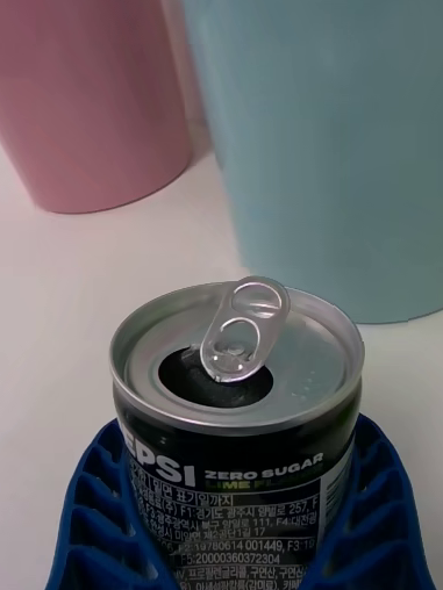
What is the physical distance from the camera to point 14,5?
254 millimetres

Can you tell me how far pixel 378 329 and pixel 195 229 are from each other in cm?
14.6

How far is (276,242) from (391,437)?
0.099m

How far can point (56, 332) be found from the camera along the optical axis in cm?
26.7

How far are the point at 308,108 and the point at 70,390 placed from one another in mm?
174

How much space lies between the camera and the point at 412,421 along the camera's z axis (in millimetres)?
188

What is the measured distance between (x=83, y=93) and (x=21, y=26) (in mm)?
50

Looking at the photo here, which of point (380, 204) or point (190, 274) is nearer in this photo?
point (380, 204)

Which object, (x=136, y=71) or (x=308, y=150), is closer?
(x=308, y=150)

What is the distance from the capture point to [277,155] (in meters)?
0.180

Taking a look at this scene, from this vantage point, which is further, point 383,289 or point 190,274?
point 190,274

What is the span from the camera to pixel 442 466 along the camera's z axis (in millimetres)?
173

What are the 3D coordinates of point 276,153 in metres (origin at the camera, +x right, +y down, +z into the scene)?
(0.022, -0.057, 0.180)

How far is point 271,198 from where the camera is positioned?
199mm

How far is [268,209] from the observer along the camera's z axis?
20.7 centimetres

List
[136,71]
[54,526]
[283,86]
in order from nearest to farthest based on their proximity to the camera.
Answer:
[283,86] → [54,526] → [136,71]

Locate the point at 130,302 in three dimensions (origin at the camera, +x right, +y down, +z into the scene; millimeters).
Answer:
(-53, 4, 274)

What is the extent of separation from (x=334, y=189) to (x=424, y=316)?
0.090 meters

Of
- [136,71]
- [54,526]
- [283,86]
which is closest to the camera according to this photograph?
[283,86]

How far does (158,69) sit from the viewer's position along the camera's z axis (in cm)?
31.7

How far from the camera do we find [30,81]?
0.286m

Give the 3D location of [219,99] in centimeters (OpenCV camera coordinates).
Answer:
(-0.1, -8.1, 18.5)
